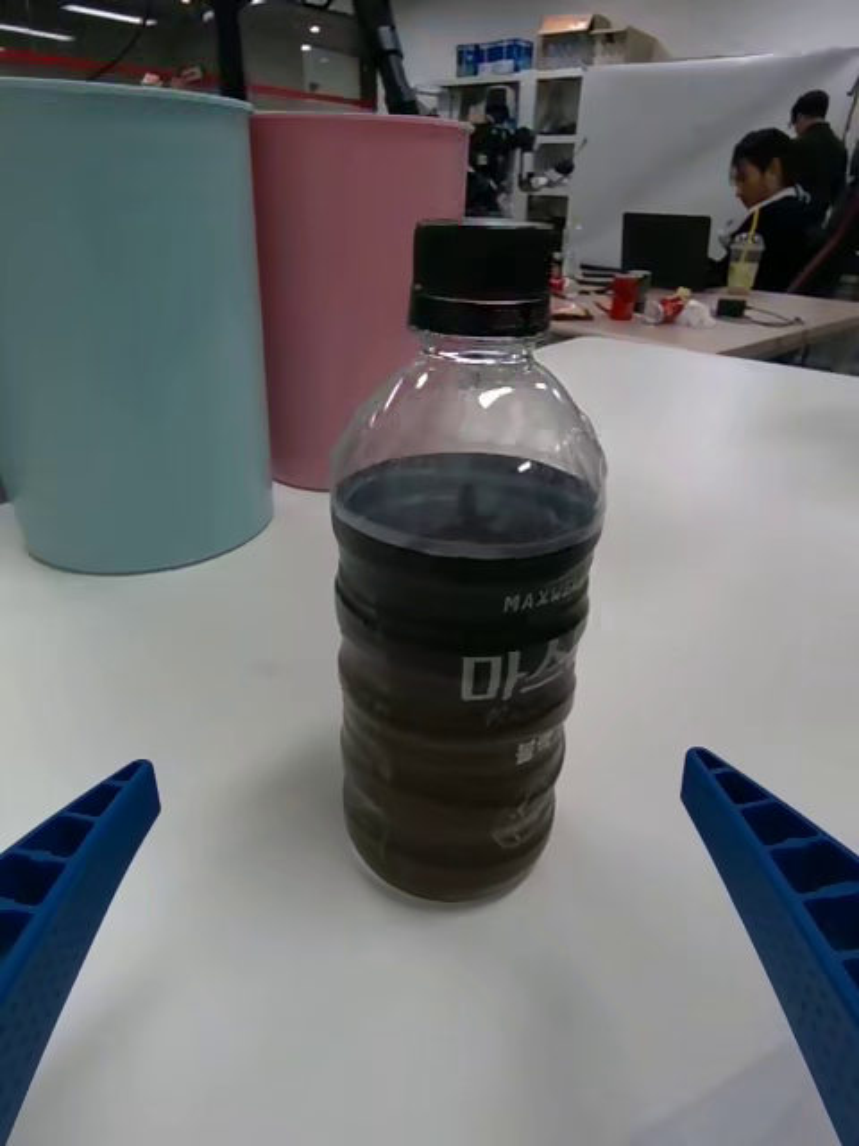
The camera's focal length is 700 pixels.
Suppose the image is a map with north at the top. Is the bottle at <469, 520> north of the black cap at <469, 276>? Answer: No
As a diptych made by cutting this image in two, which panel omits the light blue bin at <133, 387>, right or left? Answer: Right
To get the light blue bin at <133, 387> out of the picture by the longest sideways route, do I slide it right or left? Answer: Right
